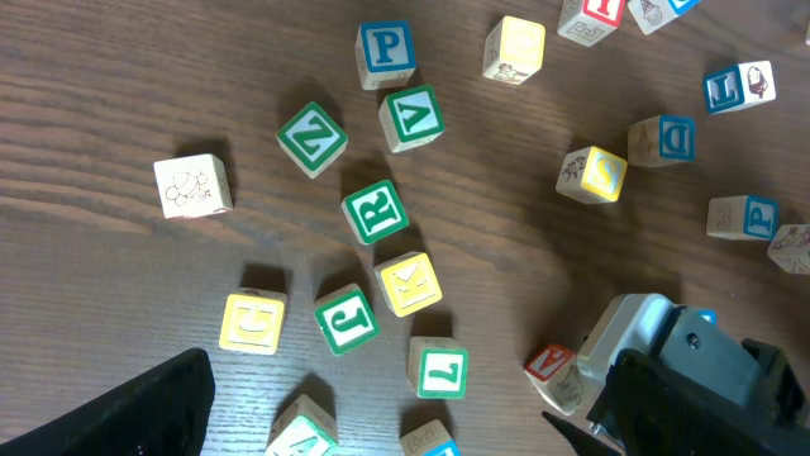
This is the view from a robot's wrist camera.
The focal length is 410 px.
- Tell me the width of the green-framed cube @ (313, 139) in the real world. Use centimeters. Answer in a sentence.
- The green-framed cube @ (313, 139) is roughly 3.2 centimeters across.
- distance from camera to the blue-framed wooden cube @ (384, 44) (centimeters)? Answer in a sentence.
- The distance between the lens and the blue-framed wooden cube @ (384, 44) is 24.3 centimeters.
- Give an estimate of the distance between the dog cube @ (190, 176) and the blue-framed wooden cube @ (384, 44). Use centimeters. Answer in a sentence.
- From the dog cube @ (190, 176) to the blue-framed wooden cube @ (384, 44) it is 13.3 centimeters.
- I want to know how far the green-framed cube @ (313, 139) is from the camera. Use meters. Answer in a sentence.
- Relative to the camera, the green-framed cube @ (313, 139) sits at a depth of 0.233 meters.
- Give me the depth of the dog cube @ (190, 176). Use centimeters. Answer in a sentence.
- The distance from the camera to the dog cube @ (190, 176) is 21.8 centimeters.
